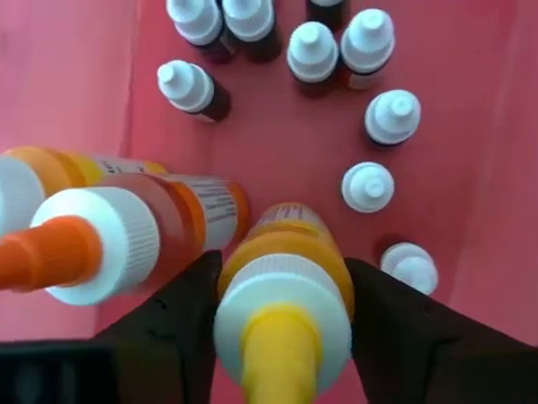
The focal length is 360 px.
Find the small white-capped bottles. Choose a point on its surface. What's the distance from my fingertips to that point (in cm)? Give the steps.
Where the fingertips would meet: at (284, 269), depth: about 11.0 cm
Small white-capped bottles: at (369, 185), depth: about 12.3 cm
Forward = object depth - fingertip depth = 12.3 - 11.0 = 1.3 cm
Right of the fingertips: about 3.0 cm
Down from the fingertips: about -2.6 cm
Straight-line distance = sqrt(forward^2 + right^2 + down^2) = sqrt(1.3^2 + 3.0^2 + (-2.6)^2) = 4.2 cm
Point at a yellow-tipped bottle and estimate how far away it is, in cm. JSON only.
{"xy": [284, 302], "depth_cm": 7.1}
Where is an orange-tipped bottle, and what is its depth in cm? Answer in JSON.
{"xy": [80, 242], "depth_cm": 7.6}
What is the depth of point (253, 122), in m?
0.172
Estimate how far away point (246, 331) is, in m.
0.070
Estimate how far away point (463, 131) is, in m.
0.154
